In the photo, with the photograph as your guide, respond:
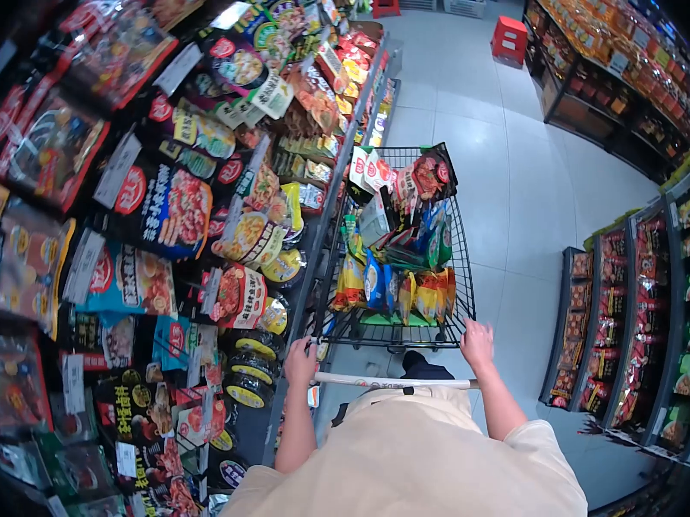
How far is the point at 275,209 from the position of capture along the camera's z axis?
1001 mm

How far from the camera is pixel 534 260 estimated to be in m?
1.476

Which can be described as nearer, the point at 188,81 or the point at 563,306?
the point at 188,81

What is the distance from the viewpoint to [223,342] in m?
0.910

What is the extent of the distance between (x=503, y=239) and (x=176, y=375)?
6.240 feet

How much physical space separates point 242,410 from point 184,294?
68.6 cm

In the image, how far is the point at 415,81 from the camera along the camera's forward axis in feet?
6.353

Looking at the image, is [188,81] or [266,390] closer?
[188,81]

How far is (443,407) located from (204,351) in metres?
0.692

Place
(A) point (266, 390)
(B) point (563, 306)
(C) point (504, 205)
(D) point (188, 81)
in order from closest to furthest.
1. (D) point (188, 81)
2. (A) point (266, 390)
3. (B) point (563, 306)
4. (C) point (504, 205)

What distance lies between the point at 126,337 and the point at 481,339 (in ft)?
2.916

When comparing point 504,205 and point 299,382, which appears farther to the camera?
point 504,205

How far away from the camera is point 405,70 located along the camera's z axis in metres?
1.964

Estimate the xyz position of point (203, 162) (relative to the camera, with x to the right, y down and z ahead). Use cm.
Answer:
(-33.8, -23.3, 54.3)

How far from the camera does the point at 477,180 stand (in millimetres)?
1689

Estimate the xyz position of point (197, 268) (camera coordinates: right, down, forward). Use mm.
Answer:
(-357, 22, 569)

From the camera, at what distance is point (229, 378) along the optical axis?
0.875 meters

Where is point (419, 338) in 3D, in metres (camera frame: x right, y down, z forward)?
(0.427, 0.454, 1.420)

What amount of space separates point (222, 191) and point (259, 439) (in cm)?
98.9

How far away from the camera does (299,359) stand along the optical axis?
632 mm

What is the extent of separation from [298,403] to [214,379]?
424mm

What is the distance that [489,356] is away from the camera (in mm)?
544

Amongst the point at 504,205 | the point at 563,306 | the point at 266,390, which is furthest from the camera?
the point at 504,205
